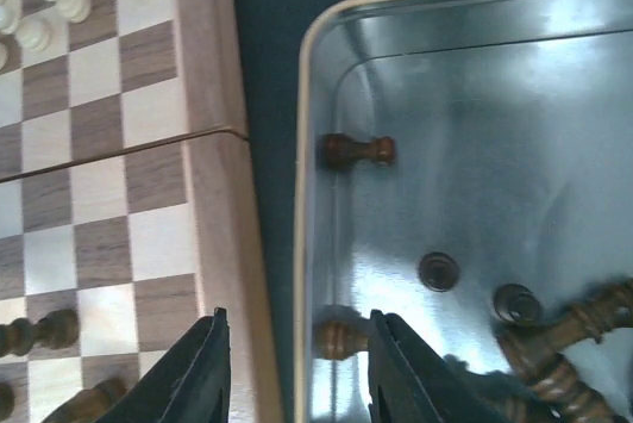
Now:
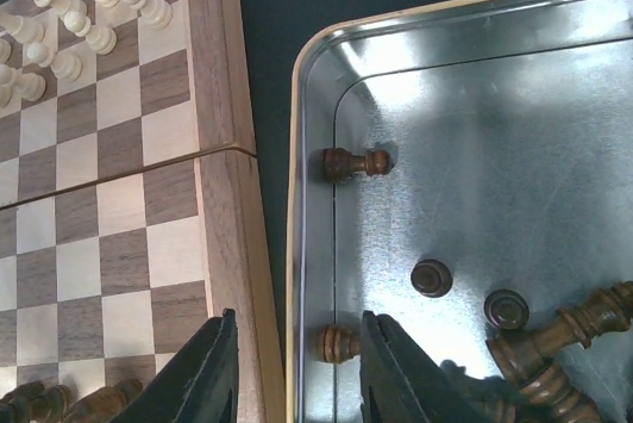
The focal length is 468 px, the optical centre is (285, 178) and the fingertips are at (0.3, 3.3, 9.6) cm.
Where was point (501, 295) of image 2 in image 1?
[515, 291]
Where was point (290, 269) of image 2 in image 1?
[300, 265]
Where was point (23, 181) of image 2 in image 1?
out of view
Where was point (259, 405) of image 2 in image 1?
[256, 406]
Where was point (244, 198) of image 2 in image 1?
[237, 185]
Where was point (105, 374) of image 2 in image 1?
[82, 374]
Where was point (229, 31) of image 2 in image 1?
[219, 2]
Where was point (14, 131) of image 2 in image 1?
out of view
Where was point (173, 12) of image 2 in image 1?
out of view
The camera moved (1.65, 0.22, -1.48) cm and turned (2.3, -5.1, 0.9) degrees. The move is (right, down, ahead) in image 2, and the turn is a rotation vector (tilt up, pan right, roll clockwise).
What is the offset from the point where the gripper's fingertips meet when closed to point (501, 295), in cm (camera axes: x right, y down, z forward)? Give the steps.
In image 1: (515, 291)
Lens distortion: small
Without the rotation = (515, 291) rotated by (-2.3, 5.1, -0.9) degrees = (574, 313)
Shift in x = 574 − 501 = 73 px
Pixels from centre = 574 − 285 = 289 px
Depth = (focal length × move right − pixels from centre × move ahead) / shift = (468 × 1.65 − 289 × (-1.48)) / 73 = (772.2 − (-427.72)) / 73 = 1199.92 / 73 = 16.4 cm
Right of the camera = (x − centre x) × depth / focal length = (501 − 285) × 16.4 / 468 = 7.6 cm
Down from the camera = (y − centre y) × depth / focal length = (295 − 178) × 16.4 / 468 = 4.1 cm
From the fingertips = (right, down, depth) − fingertips = (7.6, 4.1, 16.4) − (0.3, 3.3, 9.6) = (7.3, 0.8, 6.8) cm
Between the fingers? no
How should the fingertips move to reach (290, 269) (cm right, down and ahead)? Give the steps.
In image 1: (300, 265)
Lens distortion: small
Without the rotation = (300, 265) rotated by (-2.3, 5.1, -0.9) degrees = (344, 285)
Shift in x = 344 − 290 = 54 px
Pixels from centre = 344 − 285 = 59 px
Depth = (focal length × move right − pixels from centre × move ahead) / shift = (468 × 1.65 − 59 × (-1.48)) / 54 = (772.2 − (-87.32)) / 54 = 859.52 / 54 = 15.9 cm
Right of the camera = (x − centre x) × depth / focal length = (290 − 285) × 15.9 / 468 = 0.2 cm
Down from the camera = (y − centre y) × depth / focal length = (269 − 178) × 15.9 / 468 = 3.1 cm
From the fingertips = (right, down, depth) − fingertips = (0.2, 3.1, 15.9) − (0.3, 3.3, 9.6) = (-0.1, -0.2, 6.3) cm
Between the fingers? no
